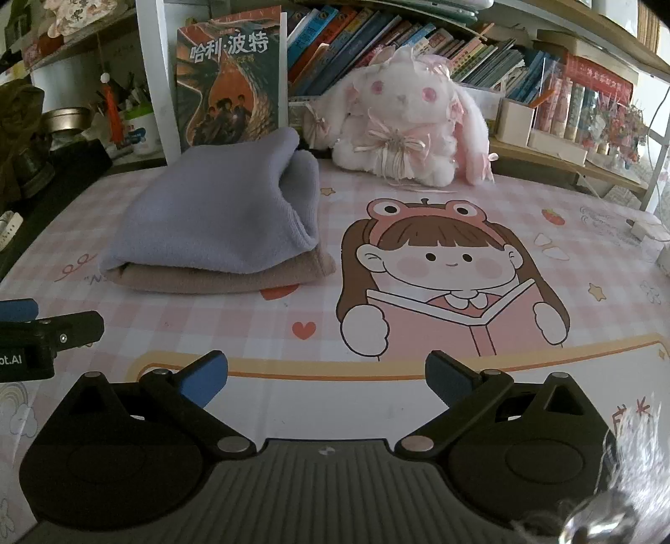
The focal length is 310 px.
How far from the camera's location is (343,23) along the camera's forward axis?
1.153ft

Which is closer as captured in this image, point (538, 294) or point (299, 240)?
point (299, 240)

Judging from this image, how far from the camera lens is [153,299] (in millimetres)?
234

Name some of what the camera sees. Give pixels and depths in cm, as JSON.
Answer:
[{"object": "plush rabbit", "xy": [411, 126], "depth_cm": 31.7}]

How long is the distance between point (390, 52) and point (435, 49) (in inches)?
6.28

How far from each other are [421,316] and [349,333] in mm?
55

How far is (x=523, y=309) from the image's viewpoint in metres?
0.217

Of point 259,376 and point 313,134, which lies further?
point 313,134

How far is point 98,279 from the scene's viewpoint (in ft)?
0.838

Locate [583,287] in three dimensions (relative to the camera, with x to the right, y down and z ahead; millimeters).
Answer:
(259, 9, 232)

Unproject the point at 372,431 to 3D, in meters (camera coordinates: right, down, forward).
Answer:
(0.027, 0.086, 0.159)

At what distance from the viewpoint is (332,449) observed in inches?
2.16

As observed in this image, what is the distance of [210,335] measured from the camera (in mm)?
209

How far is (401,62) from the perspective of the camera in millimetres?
282

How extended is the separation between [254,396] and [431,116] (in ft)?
1.072

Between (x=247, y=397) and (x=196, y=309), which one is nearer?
(x=247, y=397)

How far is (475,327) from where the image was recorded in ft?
0.683

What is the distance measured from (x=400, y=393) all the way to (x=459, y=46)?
0.495 m
